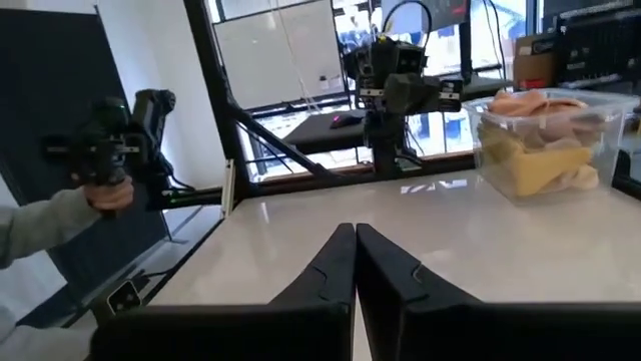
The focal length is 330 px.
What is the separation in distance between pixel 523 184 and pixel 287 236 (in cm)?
40.7

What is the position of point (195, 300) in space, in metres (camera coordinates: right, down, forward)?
(-0.180, 0.164, 0.454)

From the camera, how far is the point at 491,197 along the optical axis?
59.1cm

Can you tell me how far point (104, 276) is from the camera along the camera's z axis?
7.747 ft

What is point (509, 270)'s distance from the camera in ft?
1.314

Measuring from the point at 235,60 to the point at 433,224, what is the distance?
133.61 inches

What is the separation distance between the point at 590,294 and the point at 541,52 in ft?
6.877

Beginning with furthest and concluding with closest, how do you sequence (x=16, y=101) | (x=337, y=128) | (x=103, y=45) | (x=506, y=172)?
1. (x=103, y=45)
2. (x=16, y=101)
3. (x=337, y=128)
4. (x=506, y=172)

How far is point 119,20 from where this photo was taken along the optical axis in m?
2.690

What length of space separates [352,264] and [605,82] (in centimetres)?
258.6

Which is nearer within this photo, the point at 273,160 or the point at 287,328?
the point at 287,328

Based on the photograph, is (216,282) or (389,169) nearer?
(216,282)

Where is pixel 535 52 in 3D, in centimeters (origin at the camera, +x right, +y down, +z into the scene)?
(126.4, -78.1, 194.9)

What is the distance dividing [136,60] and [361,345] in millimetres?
3253

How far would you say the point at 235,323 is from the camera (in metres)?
0.036

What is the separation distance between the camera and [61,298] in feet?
6.646

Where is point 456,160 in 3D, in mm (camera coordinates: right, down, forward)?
(304, -50, 756)

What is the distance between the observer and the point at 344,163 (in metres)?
0.864

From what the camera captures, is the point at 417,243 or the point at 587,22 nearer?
the point at 417,243

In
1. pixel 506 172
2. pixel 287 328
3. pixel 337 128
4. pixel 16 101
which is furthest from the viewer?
pixel 16 101

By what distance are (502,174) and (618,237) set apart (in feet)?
0.635

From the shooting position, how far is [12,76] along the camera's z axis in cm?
177.6

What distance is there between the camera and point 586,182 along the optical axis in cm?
52.0
